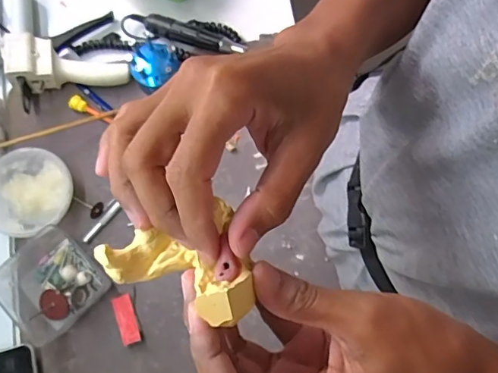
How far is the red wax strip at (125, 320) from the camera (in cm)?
54.8
